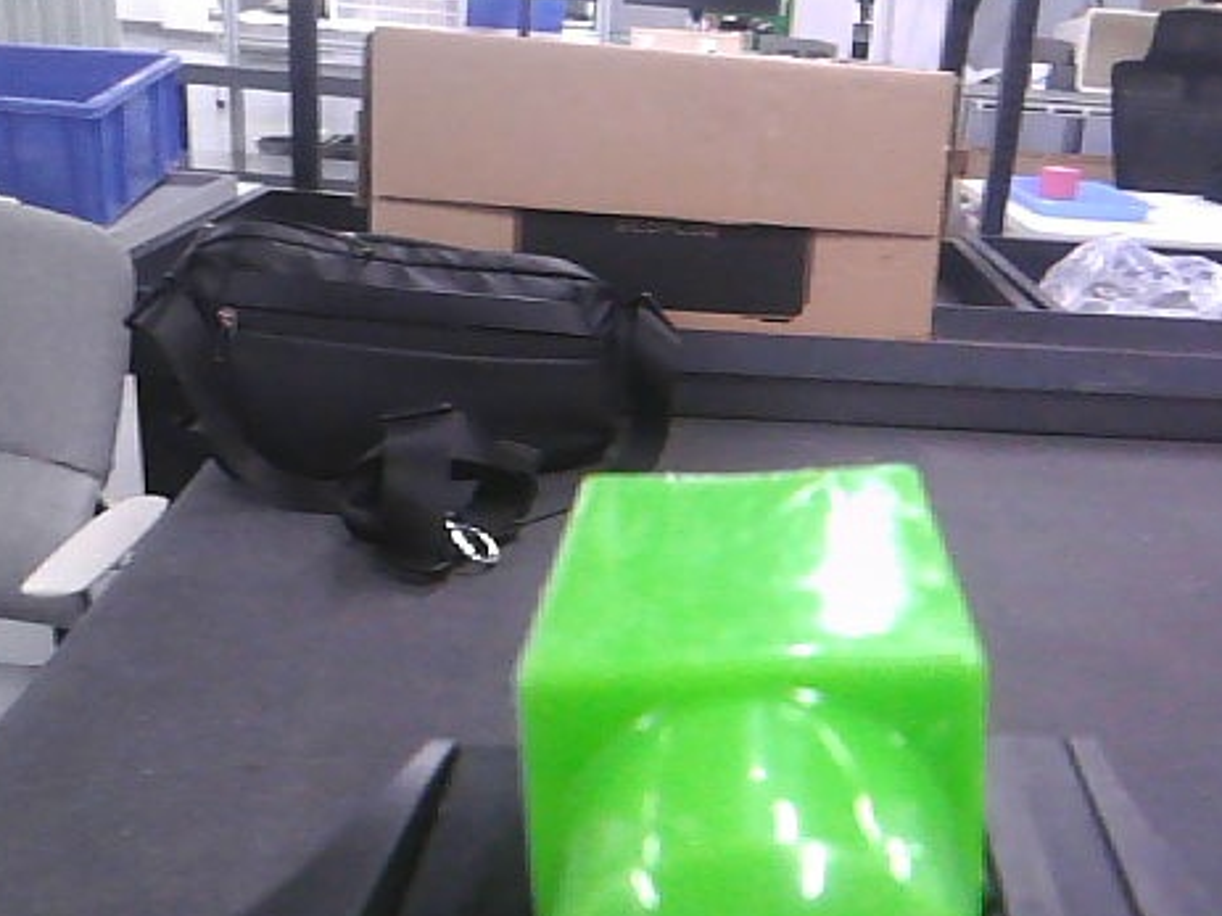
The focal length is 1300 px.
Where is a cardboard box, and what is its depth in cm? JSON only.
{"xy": [764, 194], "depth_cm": 99.7}
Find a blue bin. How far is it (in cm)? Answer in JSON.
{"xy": [56, 128], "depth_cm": 140.6}
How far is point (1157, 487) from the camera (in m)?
0.980
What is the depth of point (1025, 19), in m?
1.770
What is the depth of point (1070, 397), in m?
1.056
